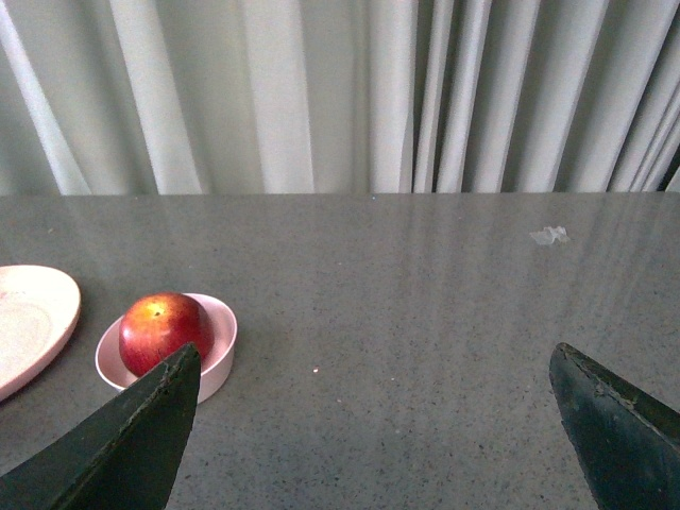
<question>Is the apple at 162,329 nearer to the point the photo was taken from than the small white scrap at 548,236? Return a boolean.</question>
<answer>True</answer>
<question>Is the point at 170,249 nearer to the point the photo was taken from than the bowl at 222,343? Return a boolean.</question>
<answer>False</answer>
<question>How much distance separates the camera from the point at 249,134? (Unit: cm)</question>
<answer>69.9 cm.</answer>
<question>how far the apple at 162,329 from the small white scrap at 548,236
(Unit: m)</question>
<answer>0.529 m.</answer>
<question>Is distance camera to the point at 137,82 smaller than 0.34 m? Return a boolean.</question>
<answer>False</answer>
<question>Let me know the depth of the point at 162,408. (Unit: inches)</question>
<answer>3.2 in.</answer>
